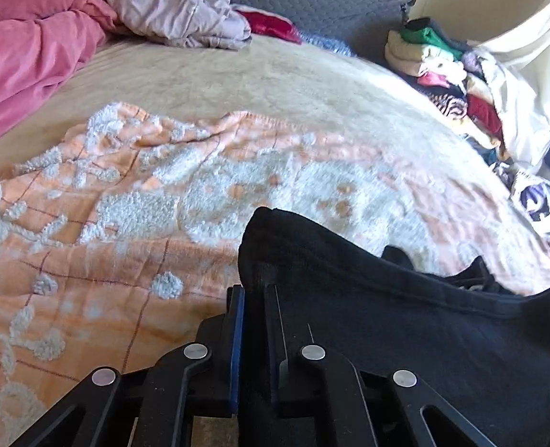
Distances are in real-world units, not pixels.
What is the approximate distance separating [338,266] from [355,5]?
1841 millimetres

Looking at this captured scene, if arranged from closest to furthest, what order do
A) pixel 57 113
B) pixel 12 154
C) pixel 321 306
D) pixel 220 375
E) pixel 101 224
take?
1. pixel 220 375
2. pixel 321 306
3. pixel 101 224
4. pixel 12 154
5. pixel 57 113

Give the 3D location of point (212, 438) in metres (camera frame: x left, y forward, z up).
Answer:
(0.031, 0.122, -0.113)

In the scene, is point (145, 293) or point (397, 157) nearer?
point (145, 293)

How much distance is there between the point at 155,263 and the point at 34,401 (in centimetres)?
12.1

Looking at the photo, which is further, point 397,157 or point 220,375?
point 397,157

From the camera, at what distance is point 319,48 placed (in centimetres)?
124.5

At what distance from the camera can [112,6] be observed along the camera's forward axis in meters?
0.551

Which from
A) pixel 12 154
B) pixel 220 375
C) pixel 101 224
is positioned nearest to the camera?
pixel 220 375

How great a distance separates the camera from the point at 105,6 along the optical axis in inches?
20.84

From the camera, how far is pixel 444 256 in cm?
30.2

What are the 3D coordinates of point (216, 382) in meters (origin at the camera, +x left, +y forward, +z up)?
(0.014, 0.067, -0.041)

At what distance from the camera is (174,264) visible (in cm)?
18.6

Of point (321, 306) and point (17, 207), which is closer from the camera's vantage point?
point (321, 306)

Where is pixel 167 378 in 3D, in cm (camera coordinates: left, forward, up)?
(2.6, 6.2, -3.8)

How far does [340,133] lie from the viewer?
18.28 inches

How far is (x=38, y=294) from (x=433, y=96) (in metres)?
1.597

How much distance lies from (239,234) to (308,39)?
1.484 m

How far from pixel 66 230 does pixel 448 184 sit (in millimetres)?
564

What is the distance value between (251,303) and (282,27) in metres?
1.414

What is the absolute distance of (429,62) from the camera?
1197mm

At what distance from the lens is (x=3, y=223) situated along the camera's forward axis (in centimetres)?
16.5

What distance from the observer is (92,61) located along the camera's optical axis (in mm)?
502
